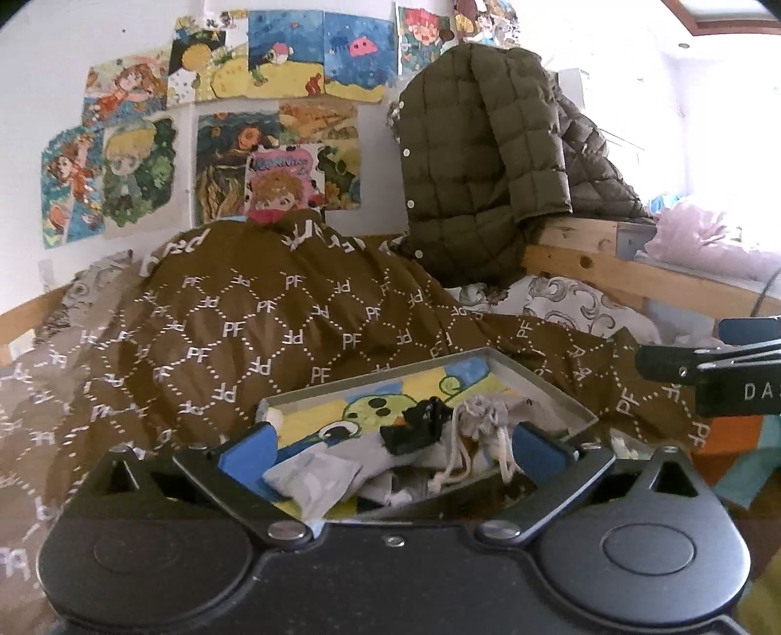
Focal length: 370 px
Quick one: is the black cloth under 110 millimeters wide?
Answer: Yes
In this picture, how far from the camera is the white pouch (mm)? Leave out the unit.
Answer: 305
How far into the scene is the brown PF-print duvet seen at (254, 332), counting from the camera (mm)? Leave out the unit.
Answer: 530
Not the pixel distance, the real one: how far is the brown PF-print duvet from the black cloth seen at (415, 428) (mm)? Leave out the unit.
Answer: 320
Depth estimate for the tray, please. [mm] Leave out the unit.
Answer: 437
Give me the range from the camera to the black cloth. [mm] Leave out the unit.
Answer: 331
